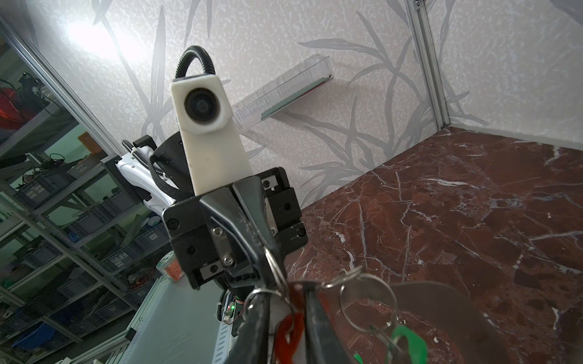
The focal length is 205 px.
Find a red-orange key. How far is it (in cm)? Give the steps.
Location: (288, 334)
Opposite edges: (275, 333), (300, 341)
Apparent size = √((300 - 275)² + (341 - 333)²) = 26 px
Actual size ≈ 1.0 cm
Distance from the camera = focal length × actual size / apparent size = 205 × 1.0 / 26 = 7.9 cm
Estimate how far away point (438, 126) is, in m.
0.732
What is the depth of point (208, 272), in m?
0.162
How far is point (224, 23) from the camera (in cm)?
60.5
